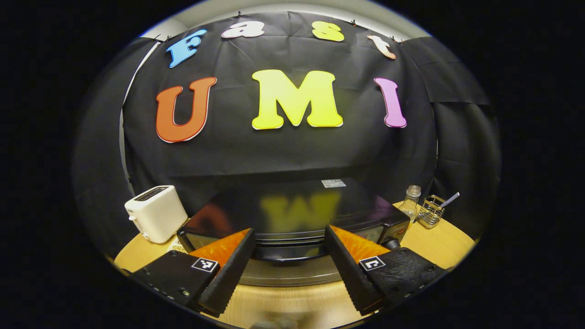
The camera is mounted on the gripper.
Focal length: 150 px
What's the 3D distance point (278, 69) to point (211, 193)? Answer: about 60.4 centimetres
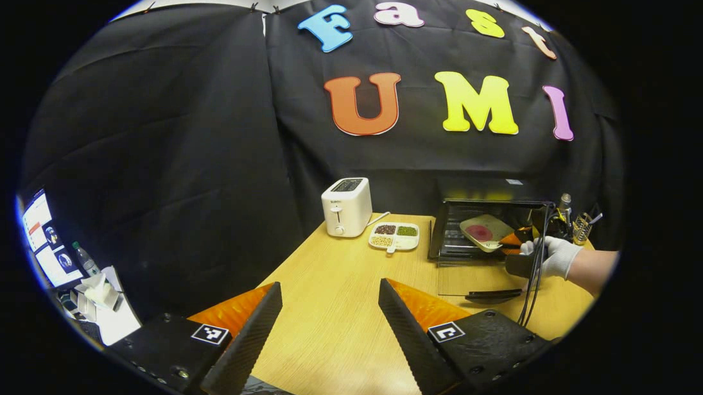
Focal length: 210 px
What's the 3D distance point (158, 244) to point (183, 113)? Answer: about 47.8 centimetres
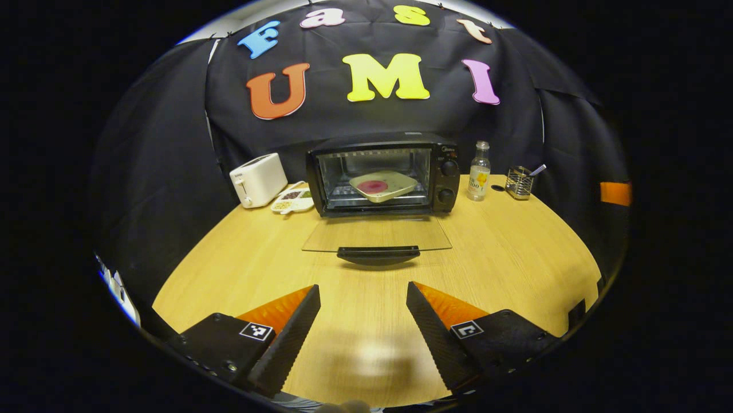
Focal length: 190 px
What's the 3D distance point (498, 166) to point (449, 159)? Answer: about 60.2 centimetres
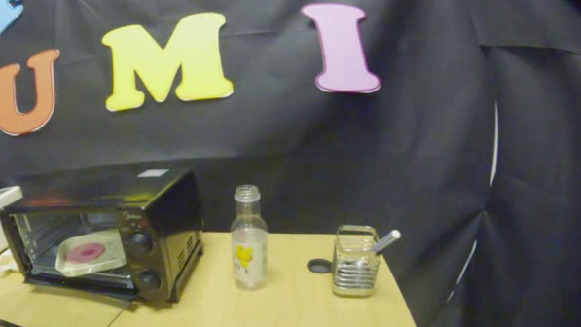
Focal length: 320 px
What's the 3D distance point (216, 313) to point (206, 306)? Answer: about 3.1 centimetres
